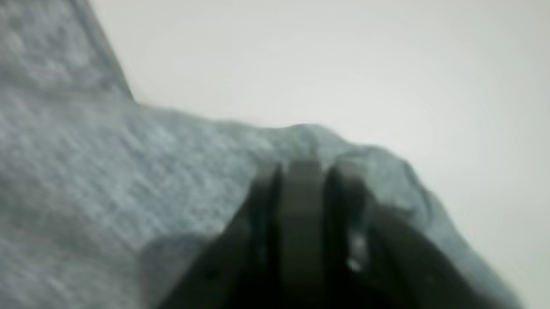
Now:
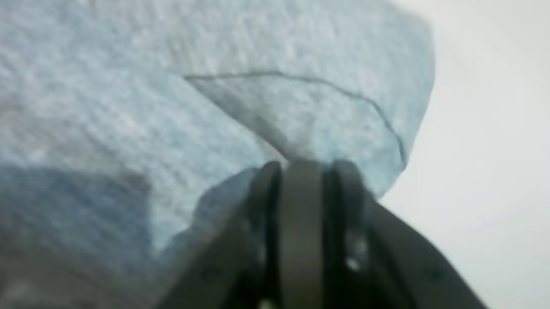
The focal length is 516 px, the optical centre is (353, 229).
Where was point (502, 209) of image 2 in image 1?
out of view
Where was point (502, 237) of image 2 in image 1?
out of view
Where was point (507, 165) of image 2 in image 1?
out of view
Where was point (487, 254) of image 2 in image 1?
out of view
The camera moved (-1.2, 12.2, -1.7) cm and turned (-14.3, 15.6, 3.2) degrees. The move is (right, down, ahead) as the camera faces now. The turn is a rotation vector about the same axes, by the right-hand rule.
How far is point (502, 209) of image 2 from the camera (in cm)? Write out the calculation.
Match in image 1: out of view, so can't triangulate
Estimated depth ≈ 24.4 cm
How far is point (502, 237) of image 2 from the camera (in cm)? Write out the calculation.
Match in image 1: out of view, so can't triangulate
Estimated depth ≈ 24.9 cm
